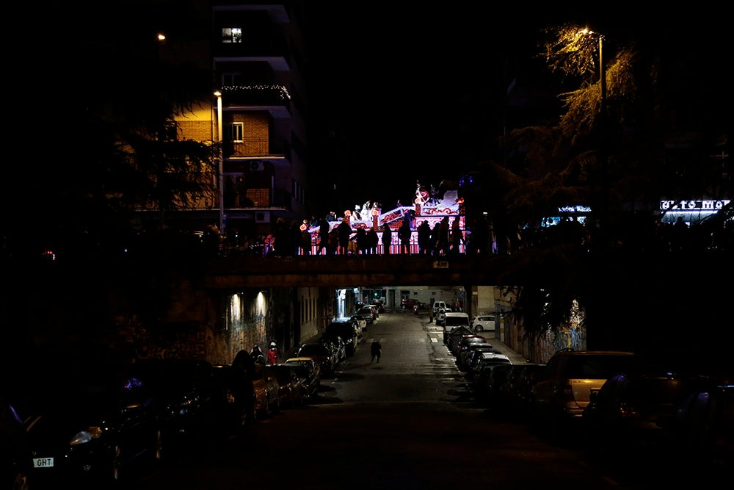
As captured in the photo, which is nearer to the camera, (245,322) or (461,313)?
(245,322)

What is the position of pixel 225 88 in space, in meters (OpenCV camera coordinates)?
(-7.08, -7.84, 47.19)

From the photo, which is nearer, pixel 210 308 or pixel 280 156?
pixel 210 308

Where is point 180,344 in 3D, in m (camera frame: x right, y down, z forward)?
(-6.53, 3.46, 32.91)

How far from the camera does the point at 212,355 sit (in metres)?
34.0

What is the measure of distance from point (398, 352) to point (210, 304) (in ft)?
78.5

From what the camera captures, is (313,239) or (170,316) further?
(313,239)

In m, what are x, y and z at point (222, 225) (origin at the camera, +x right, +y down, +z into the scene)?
(-5.84, -0.77, 38.12)

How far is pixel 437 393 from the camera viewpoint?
36.3m

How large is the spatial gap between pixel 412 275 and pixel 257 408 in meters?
11.1

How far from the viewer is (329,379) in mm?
42000

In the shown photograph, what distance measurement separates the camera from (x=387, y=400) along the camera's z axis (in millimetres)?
33625

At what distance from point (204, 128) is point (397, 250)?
11478mm

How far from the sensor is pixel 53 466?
11.6 meters

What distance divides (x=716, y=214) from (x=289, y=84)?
39.7 metres

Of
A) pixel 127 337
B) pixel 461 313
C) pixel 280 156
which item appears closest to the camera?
pixel 127 337

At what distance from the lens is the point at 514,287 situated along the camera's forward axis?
93.6ft

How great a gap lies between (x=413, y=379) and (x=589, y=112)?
62.5 feet

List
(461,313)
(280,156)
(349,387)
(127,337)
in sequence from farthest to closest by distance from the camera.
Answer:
(461,313), (280,156), (349,387), (127,337)

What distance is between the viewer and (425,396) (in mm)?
35125

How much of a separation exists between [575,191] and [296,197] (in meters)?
32.6

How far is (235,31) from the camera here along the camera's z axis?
5031 cm

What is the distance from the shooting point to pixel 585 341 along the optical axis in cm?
3312
